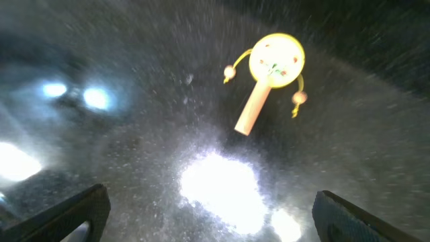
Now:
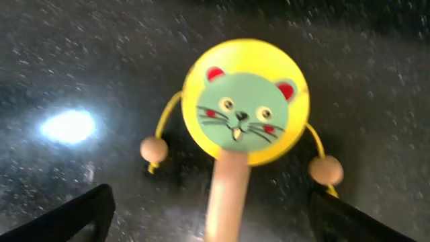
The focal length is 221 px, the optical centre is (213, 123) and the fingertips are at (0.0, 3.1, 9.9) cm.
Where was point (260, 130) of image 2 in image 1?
[280, 72]
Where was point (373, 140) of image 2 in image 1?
[325, 93]
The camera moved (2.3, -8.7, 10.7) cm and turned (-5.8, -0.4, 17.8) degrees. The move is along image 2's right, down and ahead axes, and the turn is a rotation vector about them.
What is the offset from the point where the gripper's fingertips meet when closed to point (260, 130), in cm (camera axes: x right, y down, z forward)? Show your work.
Match in image 1: (280, 72)
Lens distortion: small
With the camera's turn undone = (280, 72) rotated by (5.8, 0.4, -17.8) degrees = (261, 29)
Shift in y = 29 - 130 = -101 px
Pixels from centre = 29 - 123 = -94 px
Depth = (focal length * move down - pixels from centre * move ahead) / shift = (221 * (-8.7) - (-94) * 10.7) / (-101) = (-1922.7 - (-1005.8)) / (-101) = -916.9 / (-101) = 9.1 cm
Right of the camera = (x - centre x) * depth / focal length = (260 - 213) * 9.1 / 221 = 1.9 cm
Down from the camera = (y - centre y) * depth / focal length = (130 - 123) * 9.1 / 221 = 0.3 cm
Offset = (right, down, depth) - fingertips = (1.9, 0.3, 9.1) - (0.0, 3.1, 9.9) = (1.9, -2.8, -0.8) cm
Between the fingers? no
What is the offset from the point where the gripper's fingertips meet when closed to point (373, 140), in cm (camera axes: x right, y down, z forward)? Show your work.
Match in image 1: (325, 93)
Lens distortion: small
With the camera's turn undone = (325, 93) rotated by (5.8, 0.4, -17.8) degrees = (311, 36)
Shift in y = 36 - 140 = -104 px
Pixels from centre = 36 - 123 = -87 px
Depth = (focal length * move down - pixels from centre * move ahead) / shift = (221 * (-8.7) - (-87) * 10.7) / (-104) = (-1922.7 - (-930.9)) / (-104) = -991.8 / (-104) = 9.5 cm
Right of the camera = (x - centre x) * depth / focal length = (373 - 213) * 9.5 / 221 = 6.9 cm
Down from the camera = (y - centre y) * depth / focal length = (140 - 123) * 9.5 / 221 = 0.7 cm
Offset = (right, down, depth) - fingertips = (6.9, 0.7, 9.5) - (0.0, 3.1, 9.9) = (6.9, -2.4, -0.4) cm
Between the fingers? no
